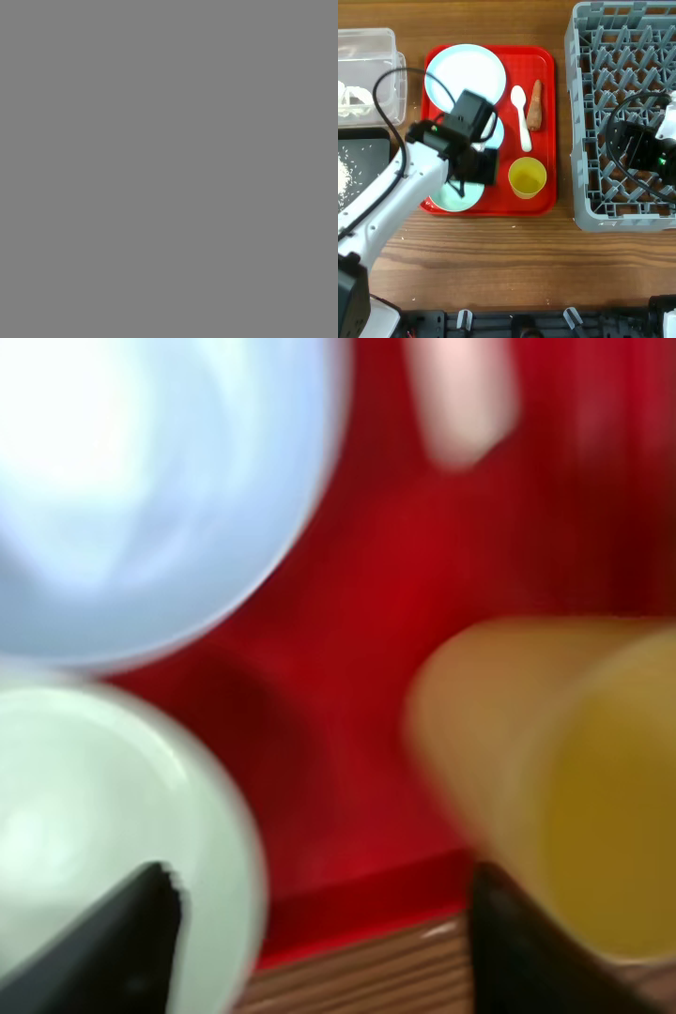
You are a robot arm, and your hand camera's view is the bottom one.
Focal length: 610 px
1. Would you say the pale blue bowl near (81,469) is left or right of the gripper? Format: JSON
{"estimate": "left"}
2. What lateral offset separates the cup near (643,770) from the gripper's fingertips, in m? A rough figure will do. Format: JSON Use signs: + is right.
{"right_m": 0.08}
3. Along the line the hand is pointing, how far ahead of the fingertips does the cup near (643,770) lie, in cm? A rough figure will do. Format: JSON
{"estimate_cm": 6}
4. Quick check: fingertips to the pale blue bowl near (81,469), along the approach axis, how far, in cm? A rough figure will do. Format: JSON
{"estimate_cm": 10}
